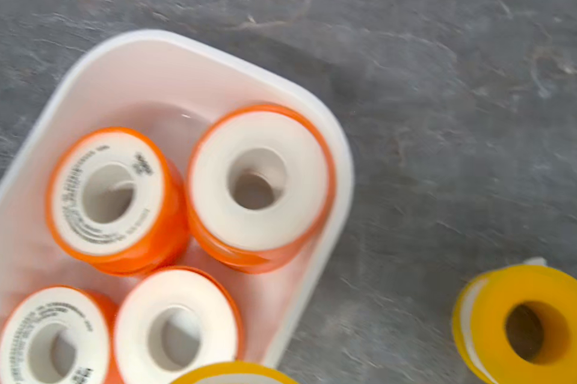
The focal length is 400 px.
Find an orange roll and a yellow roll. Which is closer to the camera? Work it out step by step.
Orange roll: pixel (114, 198), depth ≈ 22.2 cm
Yellow roll: pixel (563, 373), depth ≈ 18.0 cm
Comparison: 18.0 < 22.2
Closer: yellow roll
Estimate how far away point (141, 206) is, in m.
0.207
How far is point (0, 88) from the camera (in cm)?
31.3
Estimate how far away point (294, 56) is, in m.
0.269
